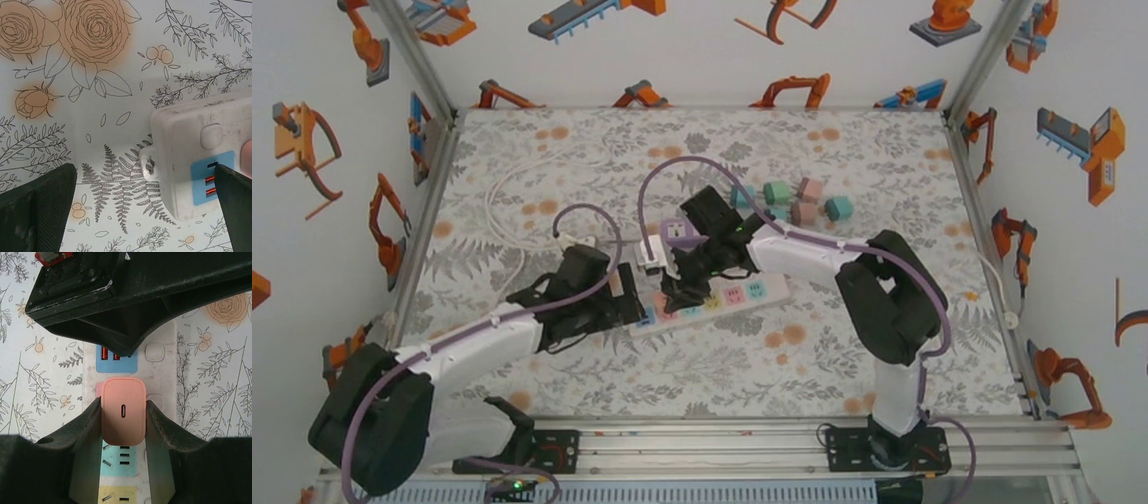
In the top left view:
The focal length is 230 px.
(1) distance from camera to the strip @ (190, 156)?
Solution: 14.3 cm
(2) How far left/right must the TCP travel to sit in line with the strip @ (190, 156)?
Solution: right by 2.9 cm
